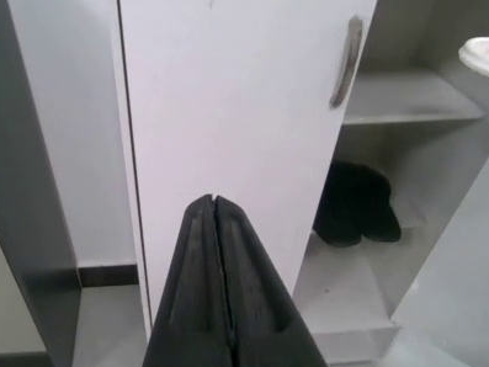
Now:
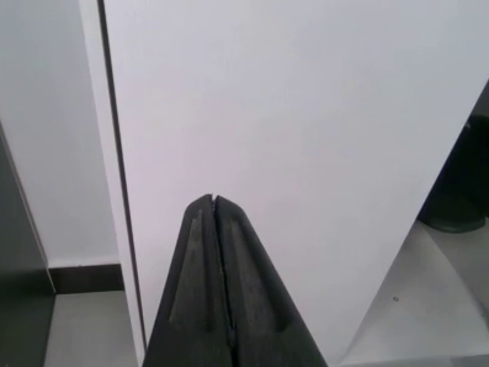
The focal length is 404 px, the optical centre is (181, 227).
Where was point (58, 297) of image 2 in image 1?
[83, 290]
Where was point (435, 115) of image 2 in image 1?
[305, 187]
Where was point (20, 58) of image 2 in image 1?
[67, 128]
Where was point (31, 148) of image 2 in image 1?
[71, 184]
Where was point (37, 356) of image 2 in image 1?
[72, 331]
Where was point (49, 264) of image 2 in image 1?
[78, 264]
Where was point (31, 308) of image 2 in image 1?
[68, 296]
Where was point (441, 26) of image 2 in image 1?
[297, 149]
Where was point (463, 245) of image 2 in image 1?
[376, 253]
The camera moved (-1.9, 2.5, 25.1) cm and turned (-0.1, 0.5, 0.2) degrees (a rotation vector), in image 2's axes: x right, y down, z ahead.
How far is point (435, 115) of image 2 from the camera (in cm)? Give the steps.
Same point in image 1: (305, 187)
Lens distortion: small
Without the rotation = (305, 187) rotated by (0.1, -0.5, -0.2) degrees = (301, 186)
Disparity in x = 301 - 435 = -134 px
Pixels from centre = 301 - 181 = 120 px
Depth = (focal length × move right - pixels from centre × move ahead) / disparity = (404 × (-1.9) - 120 × 25.1) / (-134) = (-767.6 - 3012) / (-134) = -3779.6 / (-134) = 28.2 cm
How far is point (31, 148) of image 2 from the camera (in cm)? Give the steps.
Same point in image 1: (71, 184)
Lens distortion: small
Without the rotation = (71, 184) rotated by (0.1, -0.5, -0.2) degrees = (67, 184)
Disparity in x = 67 - 31 = 36 px
Pixels from centre = 67 - 181 = -114 px
Depth = (focal length × move right - pixels from centre × move ahead) / disparity = (404 × (-1.9) - (-114) × 25.1) / 36 = (-767.6 - (-2861.4)) / 36 = 2093.8 / 36 = 58.2 cm
